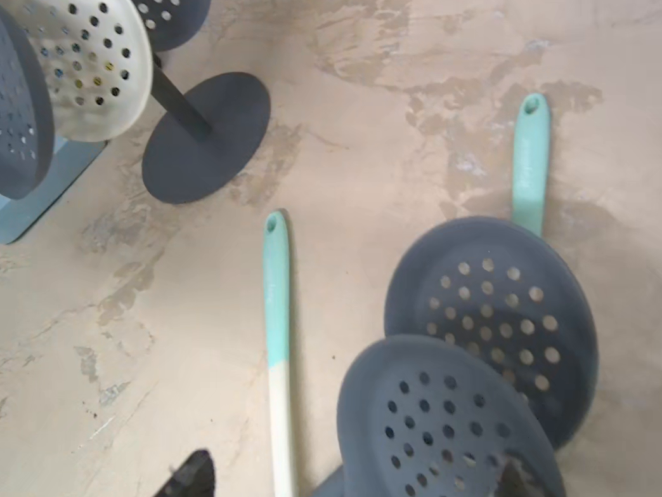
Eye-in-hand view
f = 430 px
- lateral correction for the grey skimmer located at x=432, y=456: right 32 mm
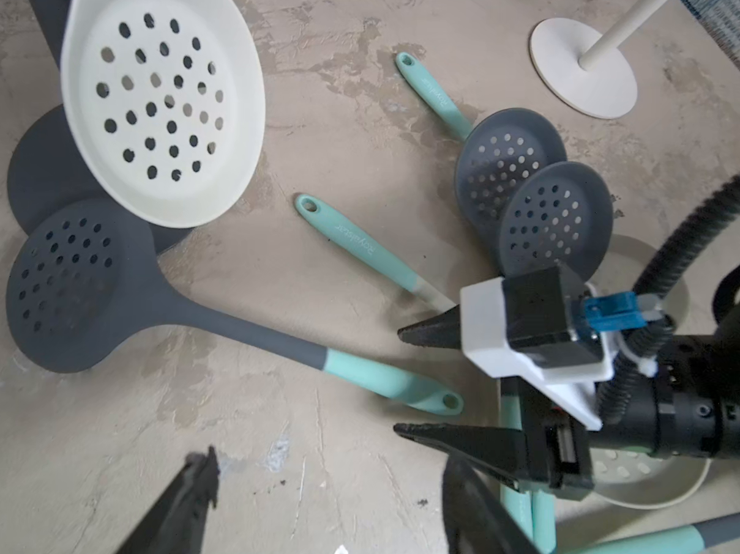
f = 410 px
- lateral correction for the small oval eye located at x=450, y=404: right 86 mm
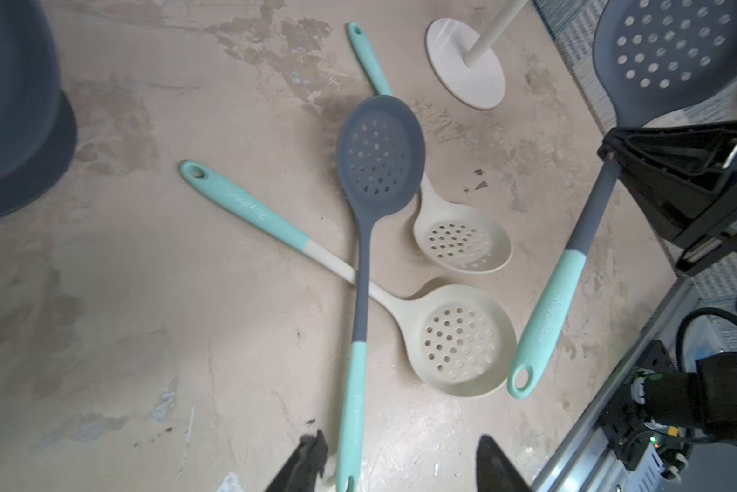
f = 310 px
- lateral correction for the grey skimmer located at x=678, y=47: right 200 mm
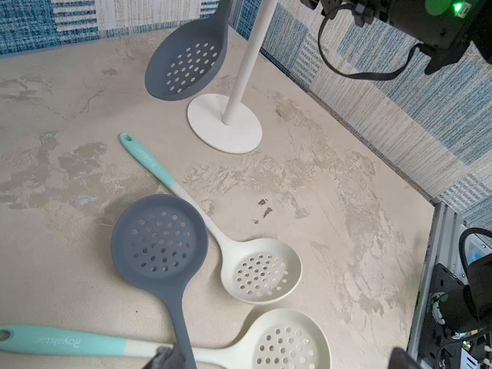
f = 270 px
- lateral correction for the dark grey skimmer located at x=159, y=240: left 145 mm
